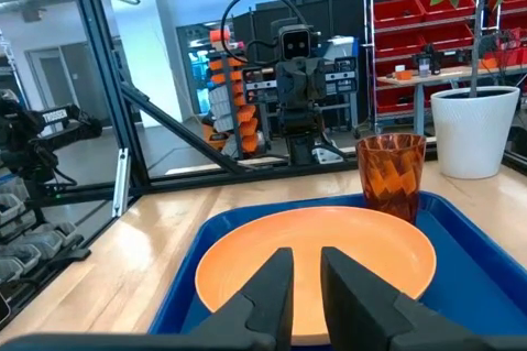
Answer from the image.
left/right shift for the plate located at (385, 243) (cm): right by 12
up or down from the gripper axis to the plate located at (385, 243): down
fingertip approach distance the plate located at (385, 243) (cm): 27
